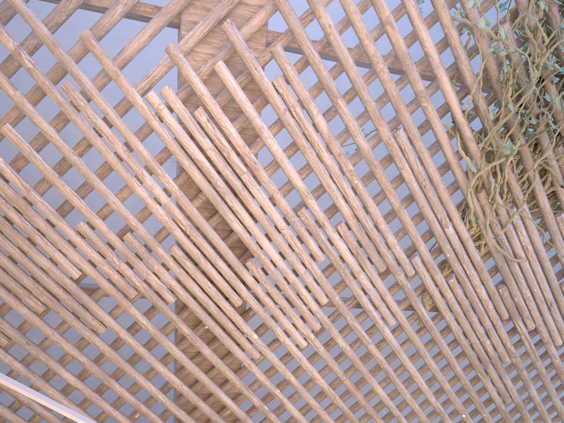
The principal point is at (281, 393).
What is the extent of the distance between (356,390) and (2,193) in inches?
52.6

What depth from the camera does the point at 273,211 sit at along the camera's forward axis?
1.45m

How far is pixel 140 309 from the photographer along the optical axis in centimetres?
301

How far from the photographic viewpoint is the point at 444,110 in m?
1.51

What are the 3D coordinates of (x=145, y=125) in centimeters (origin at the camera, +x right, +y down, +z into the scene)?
(-40, -78, 132)

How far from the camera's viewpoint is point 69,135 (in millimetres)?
2544

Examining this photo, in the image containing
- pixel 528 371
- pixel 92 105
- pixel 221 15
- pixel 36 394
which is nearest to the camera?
pixel 36 394

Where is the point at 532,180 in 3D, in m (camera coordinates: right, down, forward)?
(0.91, -0.77, 1.64)

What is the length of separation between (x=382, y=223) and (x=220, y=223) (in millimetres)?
553

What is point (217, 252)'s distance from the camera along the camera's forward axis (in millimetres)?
1521

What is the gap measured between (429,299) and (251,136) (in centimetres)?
88

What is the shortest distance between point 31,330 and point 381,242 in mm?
2421

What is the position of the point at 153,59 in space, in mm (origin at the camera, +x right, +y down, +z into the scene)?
(-694, -1812, 2455)

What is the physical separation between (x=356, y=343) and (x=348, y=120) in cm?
77

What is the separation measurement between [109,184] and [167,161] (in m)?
0.36

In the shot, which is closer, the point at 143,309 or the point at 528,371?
the point at 528,371

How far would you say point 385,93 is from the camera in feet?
4.63

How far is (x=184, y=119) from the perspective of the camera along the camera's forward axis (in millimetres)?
1288

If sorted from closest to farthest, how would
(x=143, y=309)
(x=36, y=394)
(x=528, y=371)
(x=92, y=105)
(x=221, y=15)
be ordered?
(x=36, y=394) → (x=221, y=15) → (x=528, y=371) → (x=92, y=105) → (x=143, y=309)

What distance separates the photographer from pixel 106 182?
2.67 m

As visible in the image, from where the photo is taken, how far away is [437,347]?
3454 millimetres

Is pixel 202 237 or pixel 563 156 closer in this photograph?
pixel 202 237

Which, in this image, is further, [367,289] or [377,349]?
[377,349]
